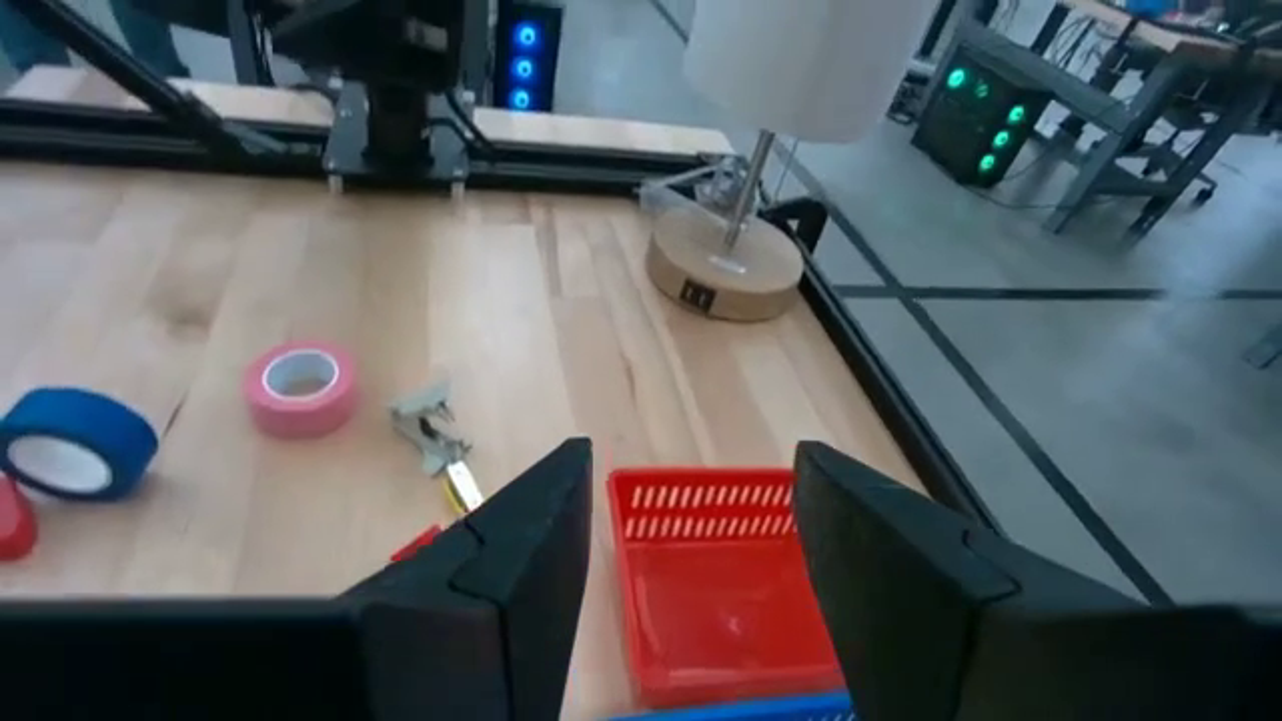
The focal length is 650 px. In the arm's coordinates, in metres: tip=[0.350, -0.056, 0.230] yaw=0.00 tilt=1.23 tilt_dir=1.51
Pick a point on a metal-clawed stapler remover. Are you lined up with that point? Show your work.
Metal-clawed stapler remover: pixel (427, 425)
Where the gripper would land, going straight down: below the picture
Offset right in the picture ≈ -0.101 m
Offset up in the picture ≈ 0.204 m
Picture right, in the arm's axes = (cos(yaw), sin(yaw)) = (cos(0.00), sin(0.00)) = (1.000, 0.000)
Picture up, in the arm's axes = (-sin(yaw), cos(yaw)) = (0.000, 1.000)
Move = offset right * picture right + offset up * picture up = -0.101 * (1.000, 0.000) + 0.204 * (0.000, 1.000) = (-0.101, 0.204) m
Target = tip + move = (0.350, -0.056) + (-0.101, 0.204) = (0.249, 0.148) m
Length of the move = sqrt((-0.101)^2 + 0.204^2) = 0.228 m
Lined up (within 0.02 m)? 0.228 >= 0.02, so no
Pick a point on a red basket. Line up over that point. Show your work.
Red basket: pixel (722, 571)
Where the gripper would land, going straight down: below the picture
Offset right in the picture ≈ 0.083 m
Offset up in the picture ≈ 0.134 m
Picture right, in the arm's axes = (cos(yaw), sin(yaw)) = (cos(0.00), sin(0.00)) = (1.000, 0.000)
Picture up, in the arm's axes = (-sin(yaw), cos(yaw)) = (0.000, 1.000)
Move = offset right * picture right + offset up * picture up = 0.083 * (1.000, 0.000) + 0.134 * (0.000, 1.000) = (0.083, 0.134) m
Target = tip + move = (0.350, -0.056) + (0.083, 0.134) = (0.433, 0.078) m
Length of the move = sqrt(0.083^2 + 0.134^2) = 0.158 m
Lined up to begin with (within 0.02 m)? 0.158 >= 0.02, so no
